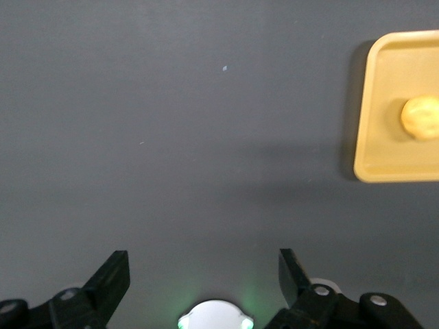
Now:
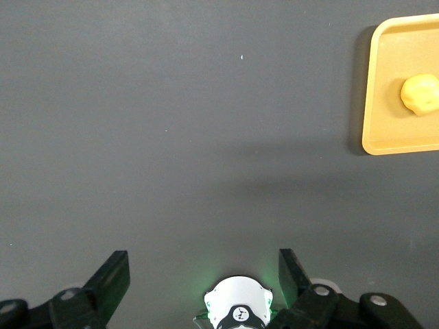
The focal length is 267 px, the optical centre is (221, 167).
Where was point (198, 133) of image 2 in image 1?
[176, 147]
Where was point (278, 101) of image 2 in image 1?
[263, 117]
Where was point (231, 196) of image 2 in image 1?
[210, 216]
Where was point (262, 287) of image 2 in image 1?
[241, 314]
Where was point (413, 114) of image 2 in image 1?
[415, 139]
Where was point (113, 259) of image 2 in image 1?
on the gripper
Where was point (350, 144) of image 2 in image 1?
[341, 168]
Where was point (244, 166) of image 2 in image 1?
[225, 185]
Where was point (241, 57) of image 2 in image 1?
[225, 68]
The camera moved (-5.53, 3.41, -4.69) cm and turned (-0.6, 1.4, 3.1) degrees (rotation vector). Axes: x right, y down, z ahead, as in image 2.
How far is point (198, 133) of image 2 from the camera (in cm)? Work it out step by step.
Match in image 1: (176, 147)
Lens distortion: small
Without the rotation = (176, 147) rotated by (0.6, -1.4, -3.1) degrees = (168, 147)
Disparity in x = 168 - 198 = -30 px
Pixels from centre = 168 - 221 = -53 px
Depth = (focal length * move right - pixels from centre * move ahead) / disparity = (267 * (-5.53) - (-53) * (-4.69)) / (-30) = (-1476.51 - 248.57) / (-30) = -1725.08 / (-30) = 57.5 cm
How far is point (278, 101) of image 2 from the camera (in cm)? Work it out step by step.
Match in image 1: (263, 117)
Lens distortion: small
Without the rotation = (263, 117) rotated by (0.6, -1.4, -3.1) degrees = (254, 112)
Disparity in x = 254 - 278 = -24 px
Pixels from centre = 254 - 221 = 33 px
Depth = (focal length * move right - pixels from centre * move ahead) / disparity = (267 * (-5.53) - 33 * (-4.69)) / (-24) = (-1476.51 - (-154.77)) / (-24) = -1321.74 / (-24) = 55.1 cm
